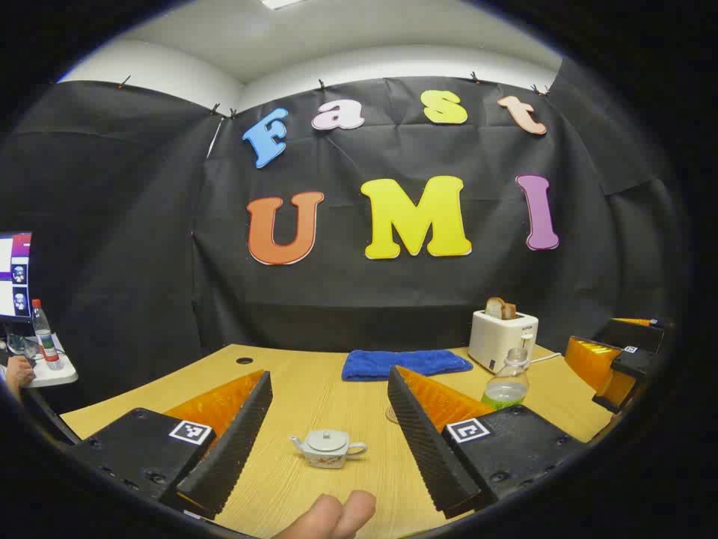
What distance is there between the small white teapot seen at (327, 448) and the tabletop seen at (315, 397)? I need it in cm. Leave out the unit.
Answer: 21.6
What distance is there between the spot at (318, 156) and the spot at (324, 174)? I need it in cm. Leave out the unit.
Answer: 9.4
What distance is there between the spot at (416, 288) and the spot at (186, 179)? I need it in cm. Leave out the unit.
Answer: 106.1
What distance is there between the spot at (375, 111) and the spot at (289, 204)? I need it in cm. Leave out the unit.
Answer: 54.6
